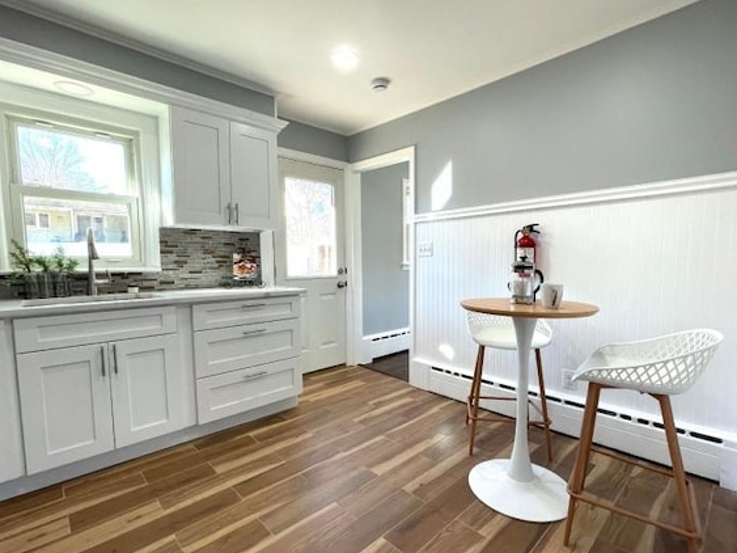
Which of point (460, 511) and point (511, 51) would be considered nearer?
point (460, 511)

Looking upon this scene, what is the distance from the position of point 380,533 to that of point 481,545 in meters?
0.40

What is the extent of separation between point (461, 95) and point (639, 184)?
1425mm

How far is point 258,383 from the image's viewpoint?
8.25 feet

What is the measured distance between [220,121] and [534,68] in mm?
2145

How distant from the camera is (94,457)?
1939 millimetres

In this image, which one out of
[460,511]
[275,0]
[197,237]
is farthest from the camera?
[197,237]

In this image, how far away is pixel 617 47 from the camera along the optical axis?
2.03 meters

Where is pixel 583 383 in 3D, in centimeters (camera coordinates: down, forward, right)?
(68, 223, 136)

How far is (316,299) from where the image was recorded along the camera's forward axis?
11.9 feet

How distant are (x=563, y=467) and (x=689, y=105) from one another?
1965mm

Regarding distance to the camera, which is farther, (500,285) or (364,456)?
(500,285)

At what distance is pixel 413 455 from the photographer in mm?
2049

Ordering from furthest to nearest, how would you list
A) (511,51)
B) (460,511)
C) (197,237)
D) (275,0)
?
(197,237) > (511,51) > (275,0) > (460,511)

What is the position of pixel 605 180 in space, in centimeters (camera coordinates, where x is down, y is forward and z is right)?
(-55, 207, 137)

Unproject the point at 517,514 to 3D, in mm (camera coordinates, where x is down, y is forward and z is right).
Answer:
(1040, 1529, 654)

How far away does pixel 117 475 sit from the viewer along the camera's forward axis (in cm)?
192

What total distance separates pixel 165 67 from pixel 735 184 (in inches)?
129

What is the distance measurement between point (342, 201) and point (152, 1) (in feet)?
6.96

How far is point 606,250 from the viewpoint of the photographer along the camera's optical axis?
2.07m

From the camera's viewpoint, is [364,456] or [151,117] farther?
[151,117]

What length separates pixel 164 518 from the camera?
1586 mm

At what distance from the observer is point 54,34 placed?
2.09 m
